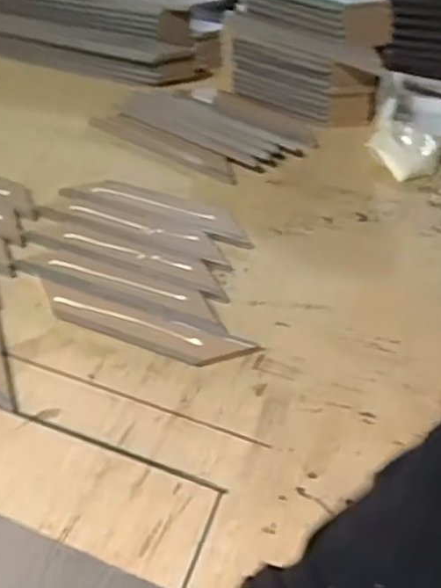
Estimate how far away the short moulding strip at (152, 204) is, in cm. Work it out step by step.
Edge pixels: (72, 187), (252, 244)
True size ≈ 20.9 cm
Size in pixels = √((252 - 72)² + (244 - 187)²) = 189 px
Focal length ≈ 660 px
Depth = focal length · true size / size in pixels = 660 · 20.9 / 189 = 73.0 cm
